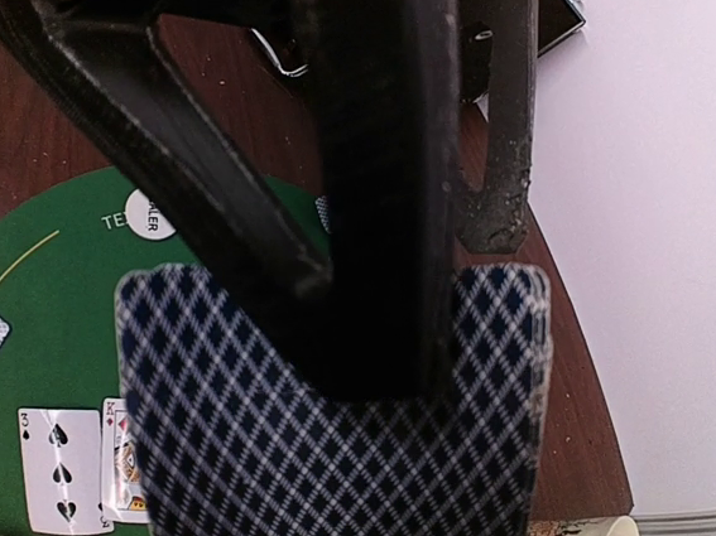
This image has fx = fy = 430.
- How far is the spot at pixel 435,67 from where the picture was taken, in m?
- 0.031 m
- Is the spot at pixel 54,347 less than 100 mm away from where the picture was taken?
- no
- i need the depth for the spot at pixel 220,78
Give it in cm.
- 38.4 cm
